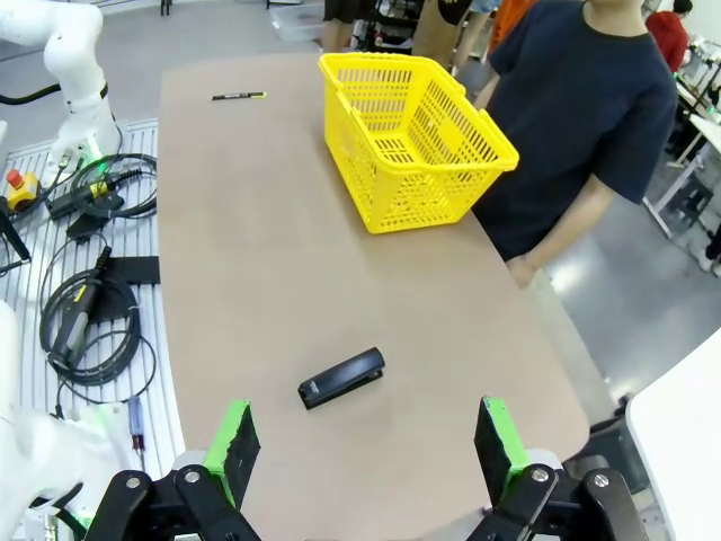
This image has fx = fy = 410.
Question: The spot at pixel <611, 306> and the spot at pixel <73, 413>: which is further from the camera?
Answer: Of the pair the spot at pixel <611, 306> and the spot at pixel <73, 413>, the one farther out is the spot at pixel <611, 306>.

Question: The spot at pixel <134, 153> and the spot at pixel <629, 422>: which is further from the camera?
Answer: Of the pair the spot at pixel <134, 153> and the spot at pixel <629, 422>, the one farther out is the spot at pixel <134, 153>.

Question: The spot at pixel <306, 432> and the spot at pixel <581, 241>: which is further from the camera?
Answer: Of the pair the spot at pixel <306, 432> and the spot at pixel <581, 241>, the one farther out is the spot at pixel <581, 241>.

Question: From this vantage point, how far off is the spot at pixel <183, 124> (m)?
Answer: The depth of the spot at pixel <183, 124> is 0.796 meters.

